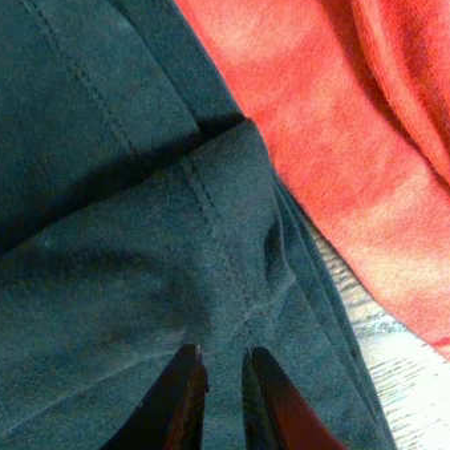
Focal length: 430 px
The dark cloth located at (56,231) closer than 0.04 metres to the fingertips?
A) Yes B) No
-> B)
